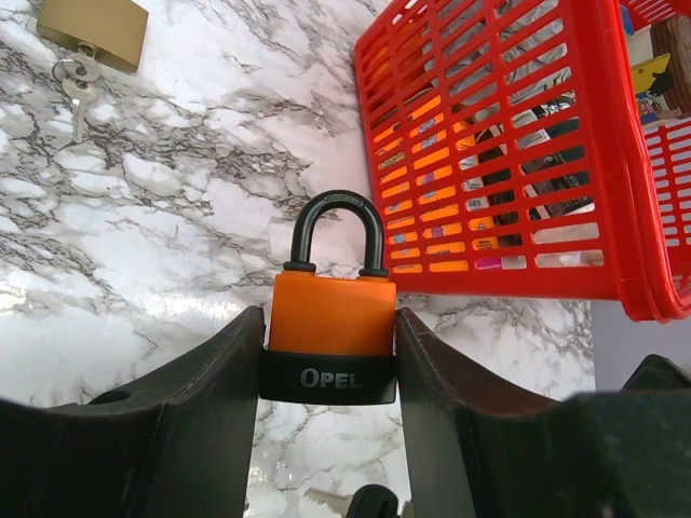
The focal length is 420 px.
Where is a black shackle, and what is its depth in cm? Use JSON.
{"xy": [339, 227], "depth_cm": 39.4}
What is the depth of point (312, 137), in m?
0.388
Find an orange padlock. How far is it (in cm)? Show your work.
Position in the image: (330, 315)
Endpoints: (327, 404), (330, 191)
Span in pixels = √((330 − 327)² + (404 − 191)²) = 213 px
Actual span ≈ 6.9 cm
Distance from the camera = focal length × actual span / span in pixels = 420 × 6.9 / 213 = 13.6 cm
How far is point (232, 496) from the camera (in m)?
0.101
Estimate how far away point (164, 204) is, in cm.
29.7
